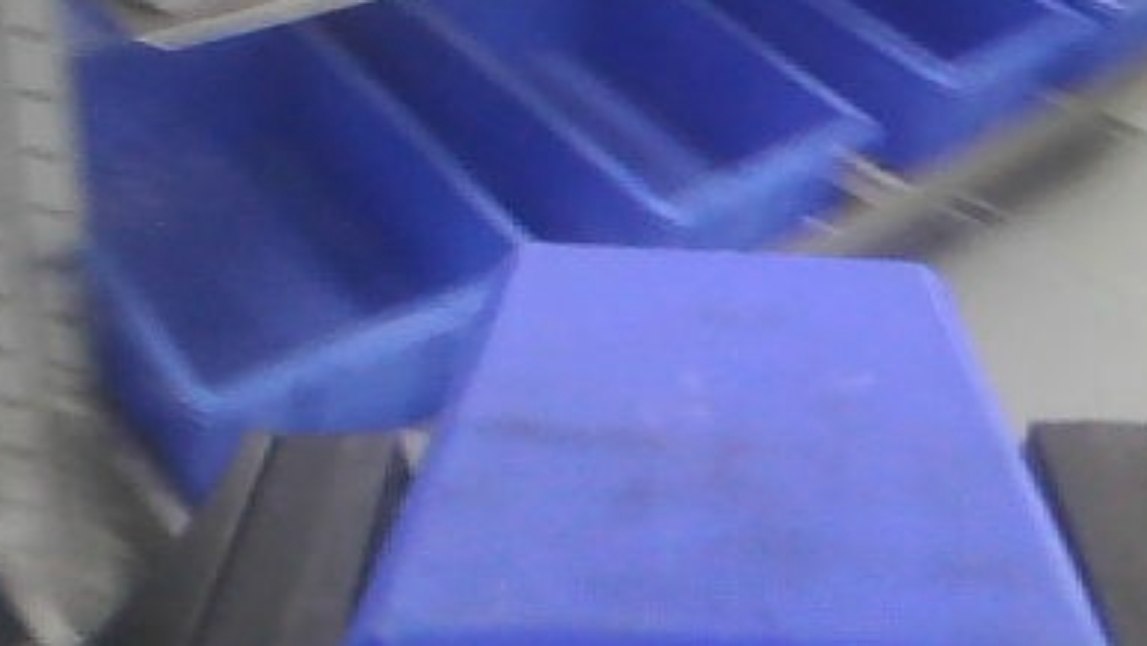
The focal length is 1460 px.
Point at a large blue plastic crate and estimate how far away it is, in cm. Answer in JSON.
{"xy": [294, 256], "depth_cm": 145.7}
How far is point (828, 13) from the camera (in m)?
1.823
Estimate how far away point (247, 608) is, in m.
0.088
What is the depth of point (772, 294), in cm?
12.0
